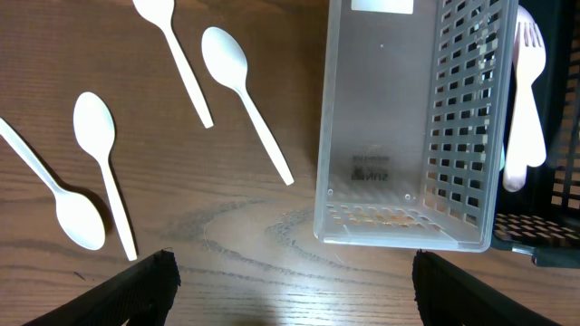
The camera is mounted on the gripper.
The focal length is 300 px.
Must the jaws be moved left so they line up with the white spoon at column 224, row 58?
Yes
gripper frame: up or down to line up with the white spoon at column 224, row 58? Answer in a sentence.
In the gripper frame, pointing straight at the white spoon at column 224, row 58 requires the gripper to move up.
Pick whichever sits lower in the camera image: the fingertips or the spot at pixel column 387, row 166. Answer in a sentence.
The fingertips are lower in the camera image.
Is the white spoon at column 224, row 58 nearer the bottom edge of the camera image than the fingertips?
No.
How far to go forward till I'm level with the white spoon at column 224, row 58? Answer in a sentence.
Counting only the direction the gripper points, the white spoon at column 224, row 58 is ahead of the jaw tips by 8.8 inches.
